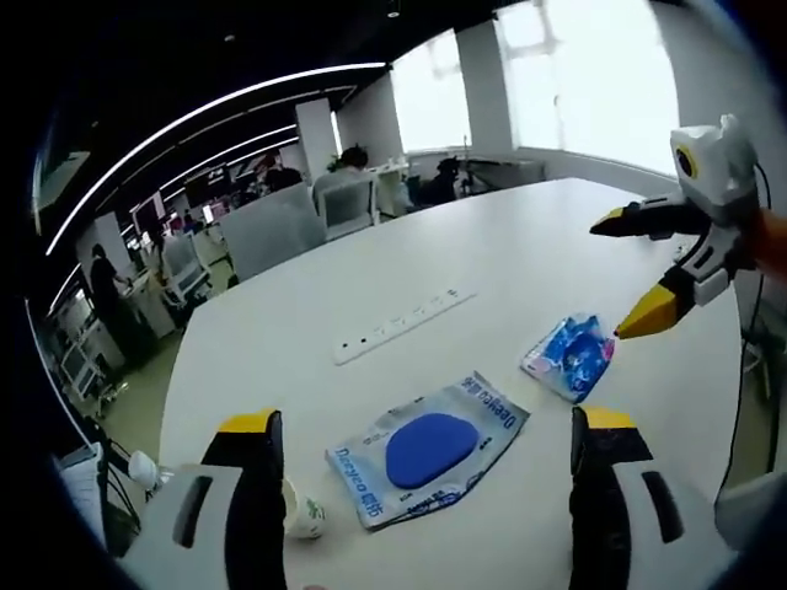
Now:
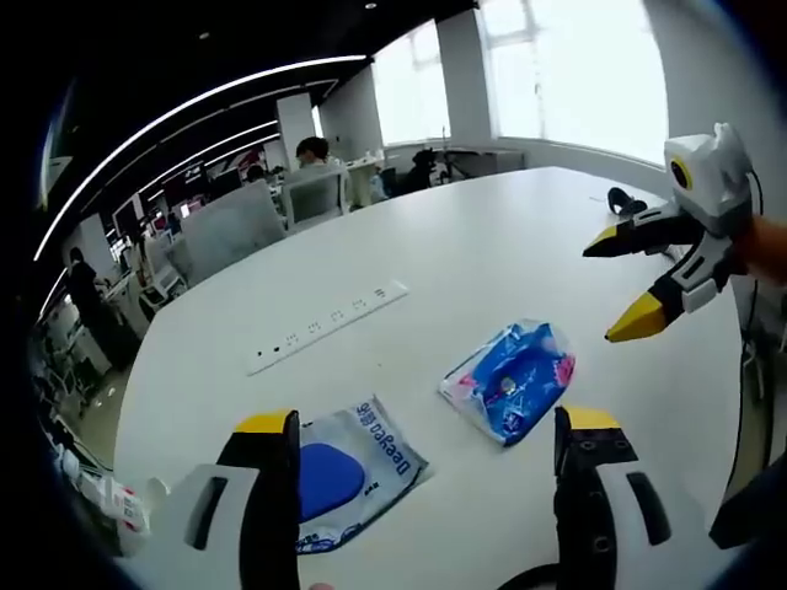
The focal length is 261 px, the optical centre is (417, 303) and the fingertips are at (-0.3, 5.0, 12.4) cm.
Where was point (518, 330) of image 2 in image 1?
[571, 321]
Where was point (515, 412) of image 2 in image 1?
[580, 378]
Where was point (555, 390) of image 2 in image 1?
[603, 364]
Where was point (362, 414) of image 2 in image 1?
[468, 386]
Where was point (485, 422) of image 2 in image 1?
[561, 386]
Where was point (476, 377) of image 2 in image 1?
[548, 356]
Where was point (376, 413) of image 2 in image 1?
[481, 384]
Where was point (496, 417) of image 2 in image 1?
[568, 381]
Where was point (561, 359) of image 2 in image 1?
[604, 342]
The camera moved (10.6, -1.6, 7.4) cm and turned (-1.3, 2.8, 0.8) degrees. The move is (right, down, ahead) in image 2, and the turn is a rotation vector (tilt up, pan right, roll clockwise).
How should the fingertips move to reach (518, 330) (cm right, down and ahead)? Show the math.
Match in image 1: (571, 321)
Lens distortion: too large to triangulate
Depth by eye ≈ 30.7 cm
Right of the camera ≈ 12.5 cm
Down from the camera ≈ 3.3 cm
From the fingertips = (right, down, depth) − fingertips = (12.5, 3.3, 30.7) − (-0.3, 5.0, 12.4) = (12.8, -1.7, 18.3) cm
Between the fingers? no
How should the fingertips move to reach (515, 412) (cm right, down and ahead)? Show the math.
Match in image 1: (580, 378)
Lens distortion: too large to triangulate
Depth by eye ≈ 22.3 cm
Right of the camera ≈ 9.4 cm
Down from the camera ≈ 10.5 cm
From the fingertips = (right, down, depth) − fingertips = (9.4, 10.5, 22.3) − (-0.3, 5.0, 12.4) = (9.7, 5.5, 9.9) cm
Between the fingers? no
